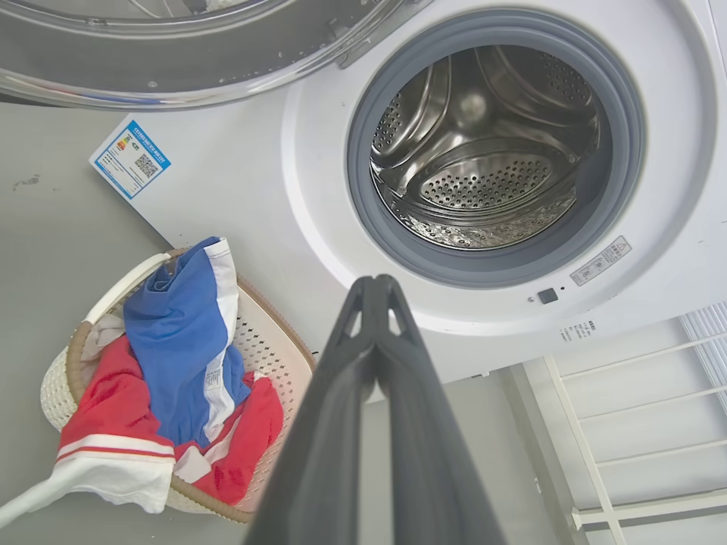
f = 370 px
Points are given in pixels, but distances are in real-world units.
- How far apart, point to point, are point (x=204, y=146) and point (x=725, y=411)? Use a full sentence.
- A straight line from point (x=204, y=146) to point (x=725, y=411) would be 226.6 cm long.
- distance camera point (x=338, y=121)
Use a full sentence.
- Point (x=338, y=121) is at a depth of 44.3 cm.
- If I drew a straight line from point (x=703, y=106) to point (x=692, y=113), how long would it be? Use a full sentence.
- Point (x=703, y=106) and point (x=692, y=113) sit about 1.1 cm from each other.
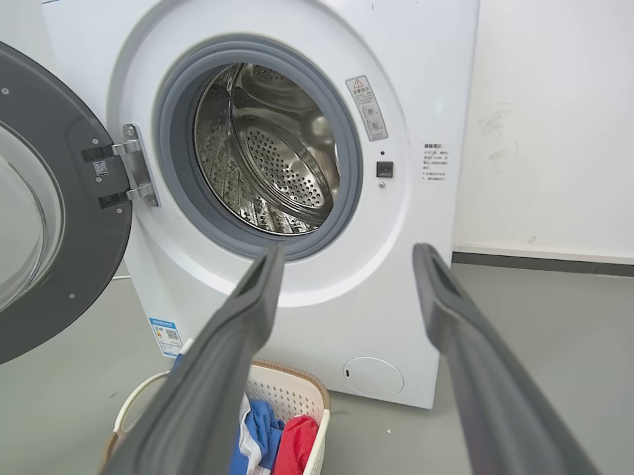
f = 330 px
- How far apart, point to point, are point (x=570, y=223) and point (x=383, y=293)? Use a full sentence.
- A straight line from point (x=570, y=223) to point (x=383, y=293) would be 78.0 cm long.
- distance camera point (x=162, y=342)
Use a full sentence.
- Point (x=162, y=342) is at a depth of 77.0 cm.
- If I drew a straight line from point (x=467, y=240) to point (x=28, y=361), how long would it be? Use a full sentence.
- Point (x=467, y=240) and point (x=28, y=361) sit about 128.7 cm from each other.
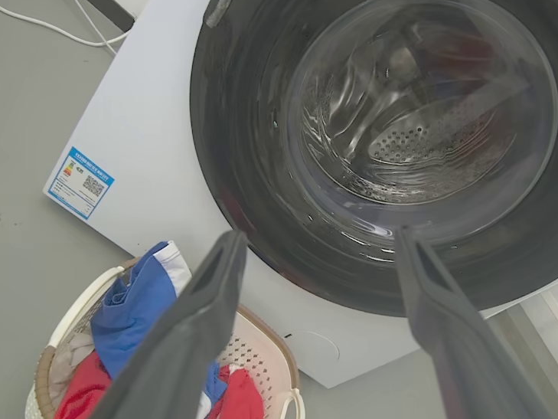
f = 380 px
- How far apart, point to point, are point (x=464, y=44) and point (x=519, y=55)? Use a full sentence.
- A straight line from point (x=464, y=44) to point (x=519, y=55) would be 5.6 cm long.
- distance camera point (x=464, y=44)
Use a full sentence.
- Point (x=464, y=44) is at a depth of 36.7 cm.
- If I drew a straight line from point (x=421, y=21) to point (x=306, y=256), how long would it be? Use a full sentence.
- Point (x=421, y=21) and point (x=306, y=256) sit about 30.8 cm from each other.
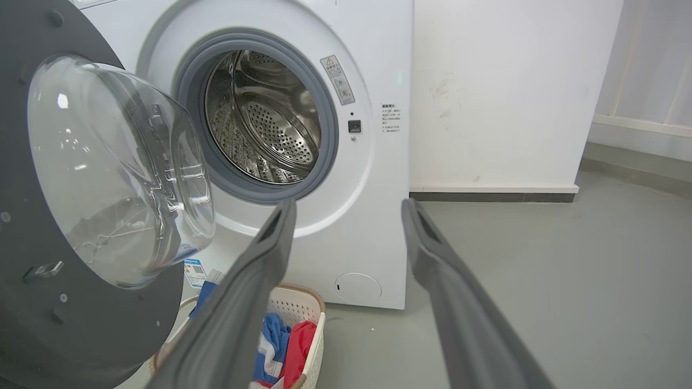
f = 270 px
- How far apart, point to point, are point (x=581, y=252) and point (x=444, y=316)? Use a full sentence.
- A straight line from point (x=581, y=252) to point (x=444, y=316) would be 103.7 cm long.
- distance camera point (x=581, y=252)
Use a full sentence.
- Point (x=581, y=252) is at a depth of 80.6 cm.
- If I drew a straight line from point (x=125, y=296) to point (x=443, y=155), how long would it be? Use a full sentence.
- Point (x=125, y=296) and point (x=443, y=155) sit about 103.5 cm from each other.
